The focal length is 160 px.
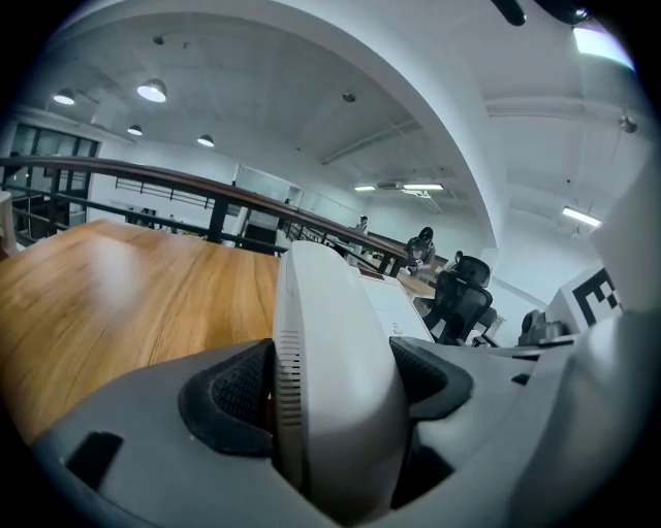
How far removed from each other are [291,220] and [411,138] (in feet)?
11.184

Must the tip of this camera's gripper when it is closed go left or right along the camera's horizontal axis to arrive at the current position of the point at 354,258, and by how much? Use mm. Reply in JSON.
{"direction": "right", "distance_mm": 308}

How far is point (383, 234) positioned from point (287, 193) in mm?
4272

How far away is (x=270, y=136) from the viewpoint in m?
4.117

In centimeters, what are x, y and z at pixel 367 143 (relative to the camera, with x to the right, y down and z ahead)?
(88.4, -298.1, 326.5)

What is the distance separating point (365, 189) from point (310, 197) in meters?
2.244

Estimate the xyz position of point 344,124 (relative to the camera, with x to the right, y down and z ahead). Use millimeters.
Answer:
(305, -3299, 2951)

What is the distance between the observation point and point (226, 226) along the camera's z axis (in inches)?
203.78

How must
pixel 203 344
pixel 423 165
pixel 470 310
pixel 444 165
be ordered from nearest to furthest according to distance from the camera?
pixel 203 344
pixel 470 310
pixel 444 165
pixel 423 165

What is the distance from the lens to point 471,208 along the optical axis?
337.6 centimetres

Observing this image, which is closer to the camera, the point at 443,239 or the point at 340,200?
the point at 443,239

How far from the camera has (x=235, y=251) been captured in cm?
55.0

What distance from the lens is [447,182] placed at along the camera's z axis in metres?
3.142

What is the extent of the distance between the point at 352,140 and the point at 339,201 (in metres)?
3.087

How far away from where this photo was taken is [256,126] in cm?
371.7

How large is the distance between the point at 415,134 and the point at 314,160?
3959 millimetres

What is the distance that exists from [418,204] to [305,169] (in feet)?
14.386

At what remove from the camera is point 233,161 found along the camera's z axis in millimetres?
4504

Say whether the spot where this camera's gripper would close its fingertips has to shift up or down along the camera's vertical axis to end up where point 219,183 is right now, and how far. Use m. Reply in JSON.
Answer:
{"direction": "up", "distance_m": 0.412}

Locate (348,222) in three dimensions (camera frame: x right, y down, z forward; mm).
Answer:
(767, -1864, 6850)

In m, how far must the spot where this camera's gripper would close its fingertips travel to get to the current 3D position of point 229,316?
0.246

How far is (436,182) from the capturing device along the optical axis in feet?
11.269

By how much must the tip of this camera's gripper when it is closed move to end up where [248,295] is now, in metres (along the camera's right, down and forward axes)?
(-0.202, 0.021, 0.226)

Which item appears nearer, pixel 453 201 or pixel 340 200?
pixel 453 201

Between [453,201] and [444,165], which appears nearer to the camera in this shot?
[444,165]

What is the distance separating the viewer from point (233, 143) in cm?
397.2

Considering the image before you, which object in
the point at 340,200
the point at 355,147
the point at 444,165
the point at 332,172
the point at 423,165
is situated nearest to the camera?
the point at 444,165
